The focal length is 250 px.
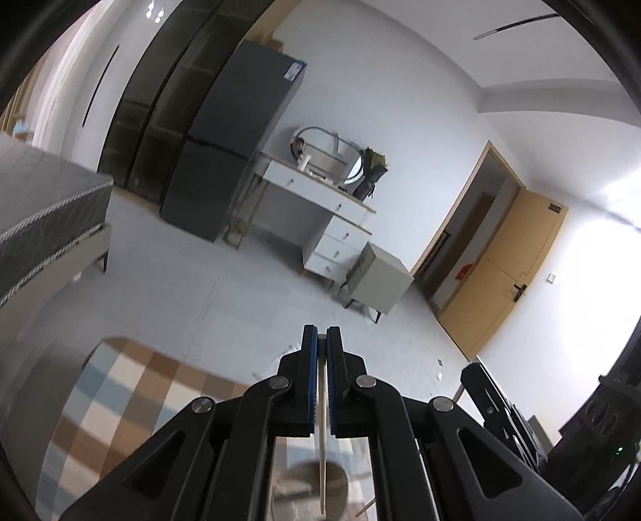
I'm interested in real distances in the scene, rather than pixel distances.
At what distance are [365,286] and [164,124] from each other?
189.8cm

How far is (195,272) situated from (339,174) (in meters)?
1.381

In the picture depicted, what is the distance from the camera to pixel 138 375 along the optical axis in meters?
0.338

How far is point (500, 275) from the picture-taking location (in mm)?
2220

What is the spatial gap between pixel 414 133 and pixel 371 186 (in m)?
0.683

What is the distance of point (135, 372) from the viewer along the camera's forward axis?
0.340 meters

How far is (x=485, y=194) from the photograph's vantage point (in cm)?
344.7

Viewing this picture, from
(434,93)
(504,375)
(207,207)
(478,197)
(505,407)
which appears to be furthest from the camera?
(478,197)

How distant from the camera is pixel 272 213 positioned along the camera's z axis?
2.135 meters

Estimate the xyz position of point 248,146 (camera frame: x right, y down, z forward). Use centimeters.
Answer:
(-44.7, -79.3, 136.0)

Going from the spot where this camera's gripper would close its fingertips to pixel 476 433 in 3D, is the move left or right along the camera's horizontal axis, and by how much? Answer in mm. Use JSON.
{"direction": "right", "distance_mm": 45}

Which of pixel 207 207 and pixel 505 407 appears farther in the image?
pixel 207 207

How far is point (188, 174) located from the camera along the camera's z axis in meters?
1.372

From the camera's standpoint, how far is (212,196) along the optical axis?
58.46 inches

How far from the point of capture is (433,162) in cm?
198.6

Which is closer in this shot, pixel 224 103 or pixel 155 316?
pixel 155 316

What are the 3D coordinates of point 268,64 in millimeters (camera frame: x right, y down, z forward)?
(-320, -1301, 1102)

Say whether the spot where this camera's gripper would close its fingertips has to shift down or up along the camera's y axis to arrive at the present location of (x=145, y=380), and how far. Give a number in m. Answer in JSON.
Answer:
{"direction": "down", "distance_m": 0.163}

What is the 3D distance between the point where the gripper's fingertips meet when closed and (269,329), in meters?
1.157

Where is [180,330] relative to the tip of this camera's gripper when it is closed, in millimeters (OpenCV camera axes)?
(-579, 203, 762)

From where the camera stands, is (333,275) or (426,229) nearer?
(333,275)

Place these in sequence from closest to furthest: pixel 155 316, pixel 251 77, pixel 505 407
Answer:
pixel 505 407 → pixel 155 316 → pixel 251 77

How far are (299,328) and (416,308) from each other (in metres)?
1.953

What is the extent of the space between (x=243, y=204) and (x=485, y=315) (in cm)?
268.9

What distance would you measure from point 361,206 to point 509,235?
6.491 ft

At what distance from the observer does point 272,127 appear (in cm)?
152.5

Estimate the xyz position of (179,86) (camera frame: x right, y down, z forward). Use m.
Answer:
(-0.968, -1.291, 1.131)
